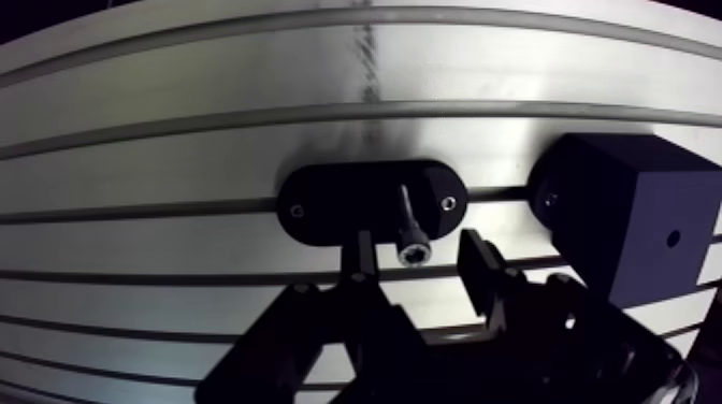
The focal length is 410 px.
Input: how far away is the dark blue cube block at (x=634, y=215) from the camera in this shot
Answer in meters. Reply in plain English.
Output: Around 0.157 metres.
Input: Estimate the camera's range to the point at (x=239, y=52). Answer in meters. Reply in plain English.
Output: About 0.197 metres.
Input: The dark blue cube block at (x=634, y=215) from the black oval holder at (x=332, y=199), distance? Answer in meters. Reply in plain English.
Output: Looks like 0.153 metres.
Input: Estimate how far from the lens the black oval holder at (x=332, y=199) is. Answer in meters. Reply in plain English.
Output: Around 0.217 metres.
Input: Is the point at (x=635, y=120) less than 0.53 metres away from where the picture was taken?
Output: yes
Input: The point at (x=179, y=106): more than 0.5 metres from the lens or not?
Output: no
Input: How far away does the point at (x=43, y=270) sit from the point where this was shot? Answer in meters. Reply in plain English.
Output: 0.251 metres from the camera.
